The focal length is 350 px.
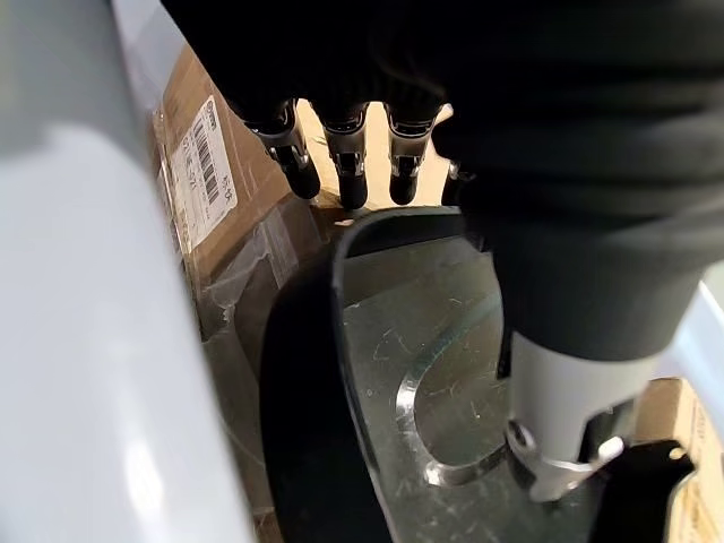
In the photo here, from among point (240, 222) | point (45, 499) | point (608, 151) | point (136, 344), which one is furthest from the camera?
point (240, 222)

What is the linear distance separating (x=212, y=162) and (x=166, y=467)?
175 millimetres

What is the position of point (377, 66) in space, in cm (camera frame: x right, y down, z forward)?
(0.1, -4.6, 7.2)

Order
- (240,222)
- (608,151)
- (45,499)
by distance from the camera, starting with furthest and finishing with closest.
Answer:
(240,222) → (45,499) → (608,151)

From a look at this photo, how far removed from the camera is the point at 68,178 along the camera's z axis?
0.109m

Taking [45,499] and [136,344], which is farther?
[136,344]

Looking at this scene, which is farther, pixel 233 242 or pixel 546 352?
pixel 233 242

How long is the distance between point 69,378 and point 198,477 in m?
0.042

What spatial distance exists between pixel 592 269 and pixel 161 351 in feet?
0.368

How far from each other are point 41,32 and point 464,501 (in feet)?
0.798

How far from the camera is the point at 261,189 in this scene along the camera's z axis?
180mm

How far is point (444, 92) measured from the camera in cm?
5.9

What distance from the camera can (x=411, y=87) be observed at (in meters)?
0.080

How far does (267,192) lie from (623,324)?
161 mm

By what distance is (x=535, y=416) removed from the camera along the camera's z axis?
0.241ft

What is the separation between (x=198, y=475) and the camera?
0.099 m

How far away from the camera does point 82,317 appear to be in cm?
9.2

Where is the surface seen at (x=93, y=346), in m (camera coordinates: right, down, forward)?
(-0.070, 0.014, 0.090)

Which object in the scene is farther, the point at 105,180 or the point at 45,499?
the point at 105,180

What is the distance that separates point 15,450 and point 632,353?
11.6 cm

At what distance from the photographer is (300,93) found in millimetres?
85

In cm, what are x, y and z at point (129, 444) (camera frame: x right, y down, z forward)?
(-5.8, 3.7, 8.6)

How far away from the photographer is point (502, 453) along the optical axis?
16.3 centimetres
